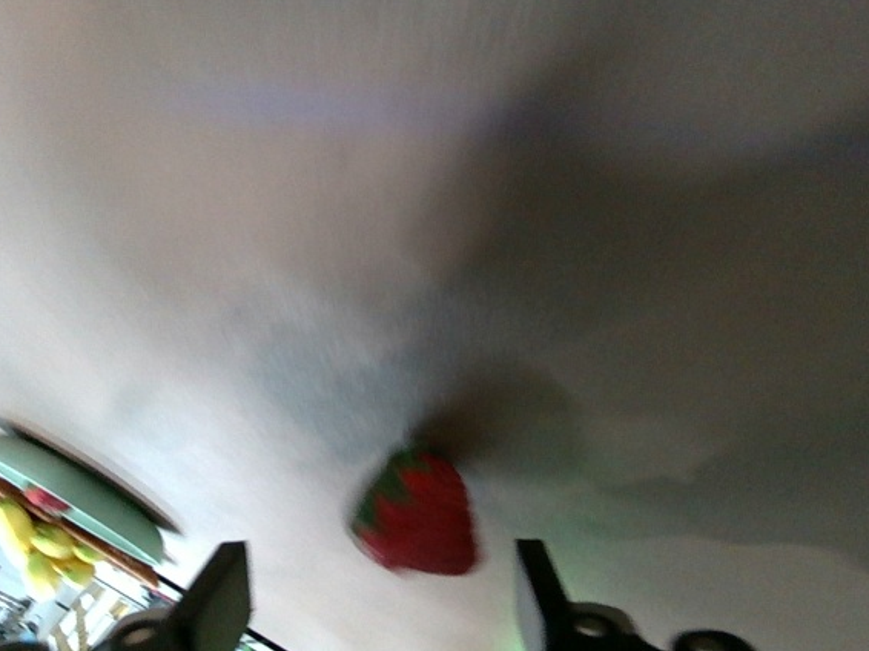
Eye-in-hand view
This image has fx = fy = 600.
gripper has to go right for the pale mint-green plate at (102, 512)?
Options: Yes | No
No
Based on the wrist camera, what up or down move of the end effector aligns it with the red strawberry at (412, 524)?
0.012 m up
Which side of the fingers is the red strawberry at (412, 524) on, and how far over?
0.008 m to the right
So how far away from us is the red strawberry at (412, 524) in this picture?
Options: 0.161 m | 0.340 m | 0.719 m | 1.519 m
0.161 m
Along the approach direction, how far is the pale mint-green plate at (102, 512) past the fingertips?
Options: 0.449 m | 0.290 m | 0.693 m
0.290 m
